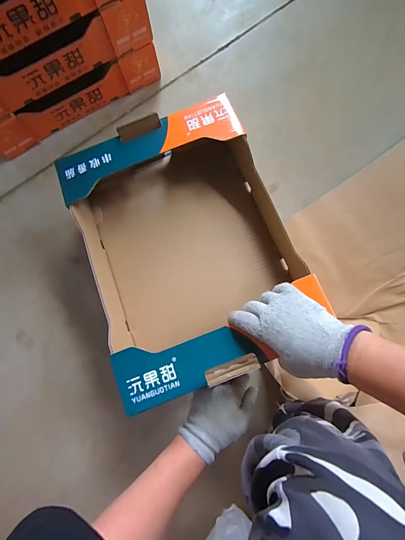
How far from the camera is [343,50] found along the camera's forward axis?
628 mm

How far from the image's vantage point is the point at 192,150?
52.0cm

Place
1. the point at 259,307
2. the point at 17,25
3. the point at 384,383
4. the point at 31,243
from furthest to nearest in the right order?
the point at 31,243 > the point at 17,25 > the point at 259,307 > the point at 384,383

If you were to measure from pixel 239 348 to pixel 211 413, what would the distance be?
0.335ft

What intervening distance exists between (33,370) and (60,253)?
0.820ft

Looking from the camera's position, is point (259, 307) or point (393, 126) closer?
point (259, 307)

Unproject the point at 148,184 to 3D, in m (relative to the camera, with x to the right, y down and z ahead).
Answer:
(-0.098, -0.154, 0.523)

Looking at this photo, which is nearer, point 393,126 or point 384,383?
point 384,383

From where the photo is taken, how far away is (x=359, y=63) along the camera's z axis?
2.072ft

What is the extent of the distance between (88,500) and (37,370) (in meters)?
0.267

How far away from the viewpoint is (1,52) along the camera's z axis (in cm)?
46.2

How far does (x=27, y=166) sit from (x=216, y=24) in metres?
0.537

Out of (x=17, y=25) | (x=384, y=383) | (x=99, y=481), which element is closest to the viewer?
(x=384, y=383)

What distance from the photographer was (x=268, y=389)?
576 millimetres

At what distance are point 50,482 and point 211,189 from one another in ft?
2.112

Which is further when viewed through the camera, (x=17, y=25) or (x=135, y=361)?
(x=17, y=25)

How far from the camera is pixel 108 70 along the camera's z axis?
57.4 cm

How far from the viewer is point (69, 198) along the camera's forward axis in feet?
1.452

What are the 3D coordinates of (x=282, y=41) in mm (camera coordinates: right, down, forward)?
(174, -501, 633)

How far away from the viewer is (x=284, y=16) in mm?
639

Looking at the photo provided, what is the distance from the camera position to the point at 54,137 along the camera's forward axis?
64.0cm

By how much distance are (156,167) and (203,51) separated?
34.3 centimetres

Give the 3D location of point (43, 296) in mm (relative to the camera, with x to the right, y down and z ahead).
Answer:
(-338, 56, 617)
